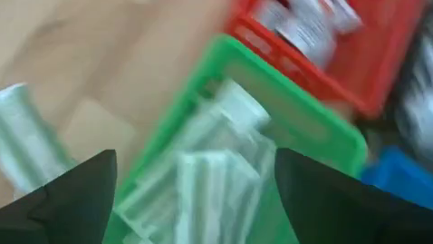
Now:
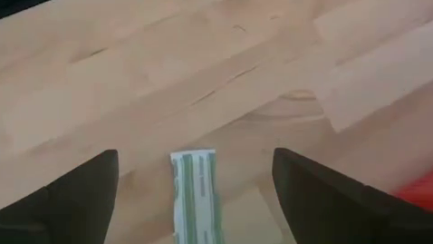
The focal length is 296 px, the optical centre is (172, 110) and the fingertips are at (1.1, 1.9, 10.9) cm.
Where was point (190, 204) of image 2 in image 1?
[18, 150]
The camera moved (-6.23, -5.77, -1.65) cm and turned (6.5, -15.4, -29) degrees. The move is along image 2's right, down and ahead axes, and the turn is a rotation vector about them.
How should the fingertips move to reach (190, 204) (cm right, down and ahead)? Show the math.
Match in image 1: (18, 150)
Lens distortion: small
With the camera's turn undone = (18, 150) rotated by (-6.5, 15.4, 29) degrees = (97, 123)
Shift in x = 97 - 190 = -93 px
Pixels from centre = 97 - 172 = -75 px
Depth = (focal length · move right - pixels from centre · move ahead) / shift = (296 · (-6.23) - (-75) · (-1.65)) / (-93) = (-1844.08 - 123.75) / (-93) = -1967.83 / (-93) = 21.2 cm
Right of the camera = (x - centre x) · depth / focal length = (190 - 172) · 21.2 / 296 = 1.3 cm
Down from the camera = (y - centre y) · depth / focal length = (204 - 110) · 21.2 / 296 = 6.7 cm
Offset = (right, down, depth) - fingertips = (1.3, 6.7, 21.2) - (1.1, 1.9, 10.9) = (0.2, 4.8, 10.3) cm
Between the fingers? no
